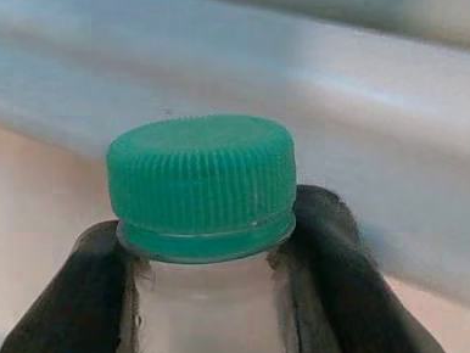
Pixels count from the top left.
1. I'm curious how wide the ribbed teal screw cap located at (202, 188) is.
2.9 centimetres
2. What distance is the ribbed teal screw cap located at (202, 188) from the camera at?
6.9 centimetres
